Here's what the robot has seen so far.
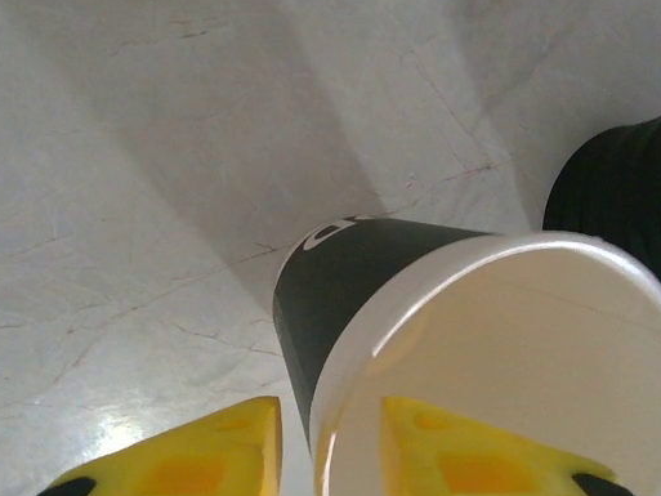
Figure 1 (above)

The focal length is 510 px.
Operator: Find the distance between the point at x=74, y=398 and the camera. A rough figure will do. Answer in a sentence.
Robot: The point at x=74, y=398 sits 7in from the camera.
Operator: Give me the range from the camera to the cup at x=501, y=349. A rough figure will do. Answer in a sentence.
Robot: The estimated depth of the cup at x=501, y=349 from the camera is 6in.
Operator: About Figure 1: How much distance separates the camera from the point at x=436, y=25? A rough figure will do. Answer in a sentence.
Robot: The point at x=436, y=25 lies at roughly 8in from the camera.
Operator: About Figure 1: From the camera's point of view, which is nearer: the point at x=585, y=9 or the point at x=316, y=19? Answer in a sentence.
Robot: Comparing how far the point at x=585, y=9 and the point at x=316, y=19 are from the camera, the nearer is the point at x=316, y=19.
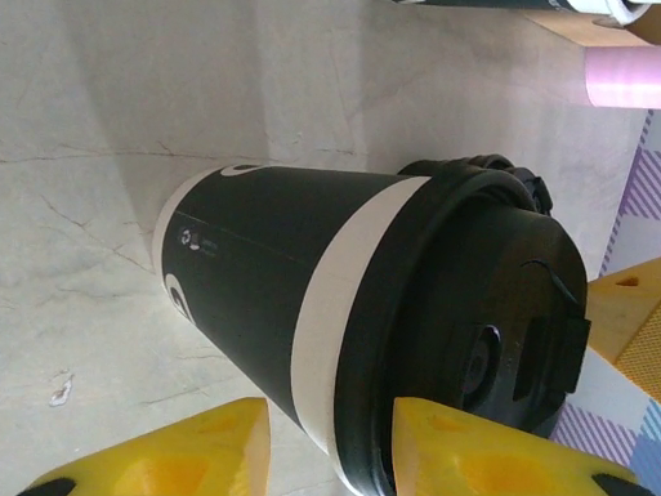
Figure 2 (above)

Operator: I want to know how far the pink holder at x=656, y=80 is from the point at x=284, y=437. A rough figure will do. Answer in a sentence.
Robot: Taking depth into account, the pink holder at x=656, y=80 and the point at x=284, y=437 are 15in apart.
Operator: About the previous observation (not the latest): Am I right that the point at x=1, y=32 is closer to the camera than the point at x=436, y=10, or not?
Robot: Yes.
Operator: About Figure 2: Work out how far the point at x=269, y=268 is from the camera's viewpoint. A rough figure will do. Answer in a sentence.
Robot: The point at x=269, y=268 is at a depth of 5in.
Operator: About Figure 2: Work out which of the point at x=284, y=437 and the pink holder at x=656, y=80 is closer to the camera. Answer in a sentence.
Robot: Between the point at x=284, y=437 and the pink holder at x=656, y=80, the one more in the foreground is the point at x=284, y=437.
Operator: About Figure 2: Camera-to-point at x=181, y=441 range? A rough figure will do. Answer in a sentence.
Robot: The point at x=181, y=441 lies at roughly 3in from the camera.
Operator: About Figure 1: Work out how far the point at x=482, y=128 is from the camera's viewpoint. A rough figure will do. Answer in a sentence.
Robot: In camera coordinates, the point at x=482, y=128 has a depth of 8in.
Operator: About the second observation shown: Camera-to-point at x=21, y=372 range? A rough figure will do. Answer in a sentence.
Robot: Looking through the camera, the point at x=21, y=372 is about 6in away.
